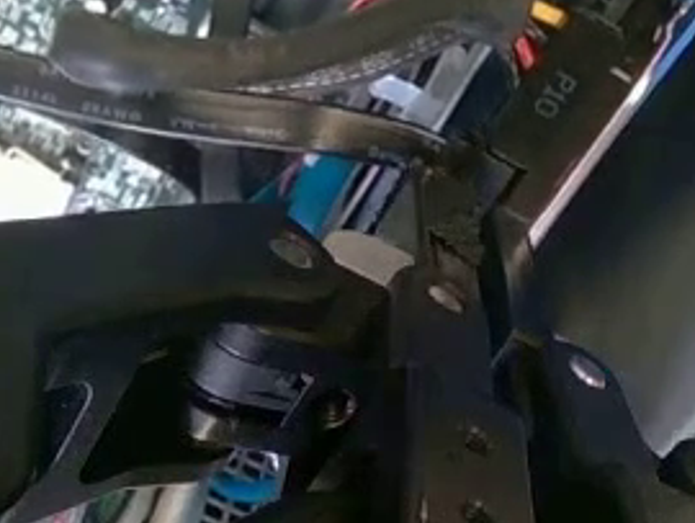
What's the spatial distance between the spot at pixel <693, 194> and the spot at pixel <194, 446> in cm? 15
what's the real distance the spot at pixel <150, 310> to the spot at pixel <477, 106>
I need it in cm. 7
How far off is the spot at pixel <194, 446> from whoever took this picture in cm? 11
